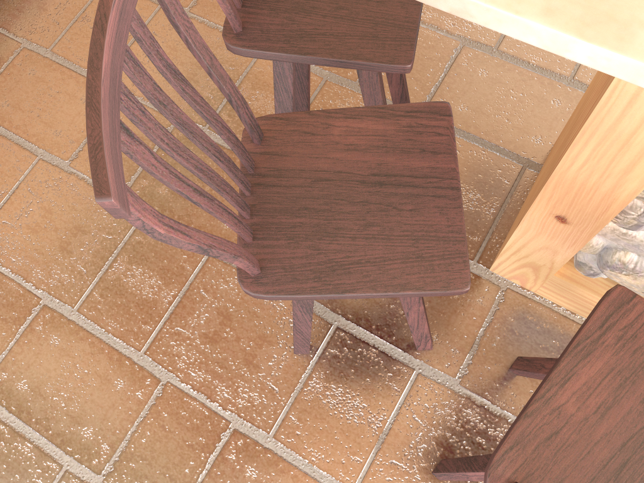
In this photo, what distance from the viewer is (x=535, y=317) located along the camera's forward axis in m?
1.79

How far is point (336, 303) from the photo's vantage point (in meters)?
1.87

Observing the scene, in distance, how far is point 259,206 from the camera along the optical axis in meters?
1.07

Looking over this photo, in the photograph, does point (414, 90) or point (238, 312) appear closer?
point (238, 312)

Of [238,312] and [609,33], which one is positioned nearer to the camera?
[609,33]

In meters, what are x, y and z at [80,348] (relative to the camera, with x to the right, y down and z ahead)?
(-0.82, 0.36, 1.90)

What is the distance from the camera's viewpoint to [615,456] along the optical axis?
0.87 m

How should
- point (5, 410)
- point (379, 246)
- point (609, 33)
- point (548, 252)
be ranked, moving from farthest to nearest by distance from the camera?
1. point (5, 410)
2. point (548, 252)
3. point (379, 246)
4. point (609, 33)

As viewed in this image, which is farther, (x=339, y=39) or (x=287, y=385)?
(x=287, y=385)

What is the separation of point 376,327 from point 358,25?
0.98 metres

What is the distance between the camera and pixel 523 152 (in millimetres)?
1991

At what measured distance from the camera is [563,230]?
1.37m

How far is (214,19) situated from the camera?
232 cm

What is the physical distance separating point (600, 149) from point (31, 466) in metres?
1.86

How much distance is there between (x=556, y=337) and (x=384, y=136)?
104 cm

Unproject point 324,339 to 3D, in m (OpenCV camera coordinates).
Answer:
(0.01, 0.32, 1.83)

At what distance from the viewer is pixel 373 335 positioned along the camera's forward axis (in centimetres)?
182

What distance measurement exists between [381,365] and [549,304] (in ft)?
1.89

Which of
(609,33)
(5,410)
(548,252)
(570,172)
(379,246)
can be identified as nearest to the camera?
(609,33)

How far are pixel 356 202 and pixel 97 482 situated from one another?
133 centimetres

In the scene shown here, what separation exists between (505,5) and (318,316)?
51.6 inches

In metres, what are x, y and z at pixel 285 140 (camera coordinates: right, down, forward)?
(-0.07, -0.20, 1.12)

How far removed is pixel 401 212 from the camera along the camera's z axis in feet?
3.41
